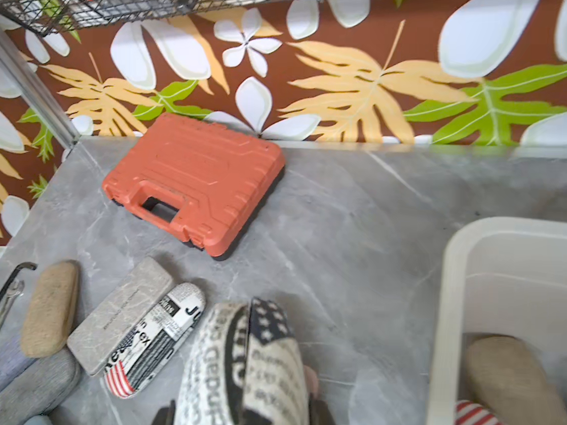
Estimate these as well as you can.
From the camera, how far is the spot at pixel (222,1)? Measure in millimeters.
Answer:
330 mm
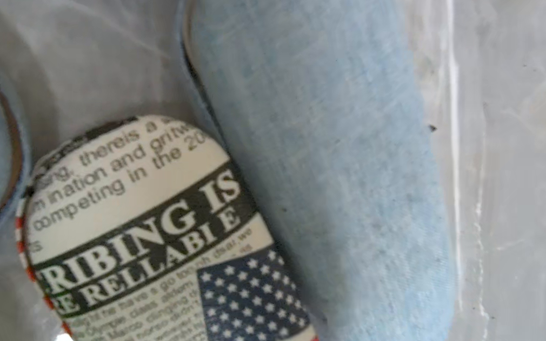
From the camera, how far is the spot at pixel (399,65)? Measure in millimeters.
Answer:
113 mm
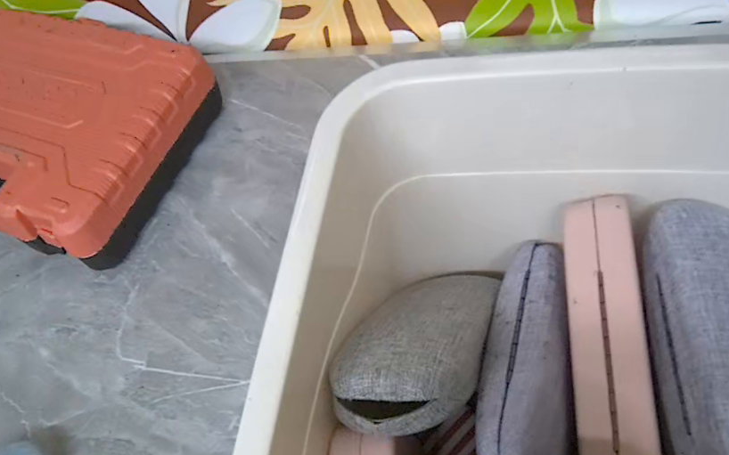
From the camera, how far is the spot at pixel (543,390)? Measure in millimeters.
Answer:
230 mm
